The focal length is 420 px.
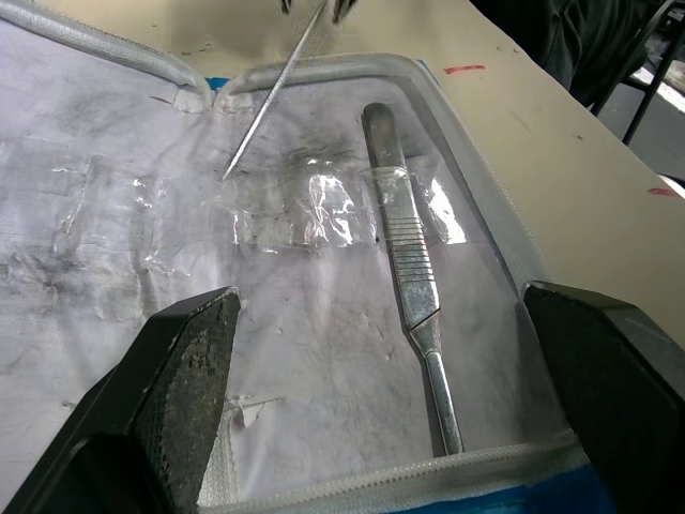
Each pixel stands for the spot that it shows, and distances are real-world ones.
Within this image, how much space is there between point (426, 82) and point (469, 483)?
5.02 inches

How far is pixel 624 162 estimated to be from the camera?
0.477 ft

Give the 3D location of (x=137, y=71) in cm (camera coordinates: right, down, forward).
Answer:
(-7.2, -6.5, 14.8)

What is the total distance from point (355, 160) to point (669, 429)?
0.101 metres

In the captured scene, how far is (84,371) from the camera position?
0.292 ft

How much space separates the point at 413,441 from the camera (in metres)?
0.084

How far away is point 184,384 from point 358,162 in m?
0.086

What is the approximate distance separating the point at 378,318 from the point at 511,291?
34mm

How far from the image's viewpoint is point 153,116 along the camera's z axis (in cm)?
13.9

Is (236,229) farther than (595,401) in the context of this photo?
Yes

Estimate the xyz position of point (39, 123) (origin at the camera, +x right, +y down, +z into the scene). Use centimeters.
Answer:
(-9.1, -4.0, 12.6)

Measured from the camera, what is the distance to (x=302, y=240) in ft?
0.369

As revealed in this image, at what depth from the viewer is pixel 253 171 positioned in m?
0.130

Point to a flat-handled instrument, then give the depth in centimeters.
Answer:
(409,273), 10.8 centimeters

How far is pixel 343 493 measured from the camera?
0.075 meters

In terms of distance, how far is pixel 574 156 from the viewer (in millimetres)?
145

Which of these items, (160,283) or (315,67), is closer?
(160,283)

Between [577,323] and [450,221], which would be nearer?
[577,323]
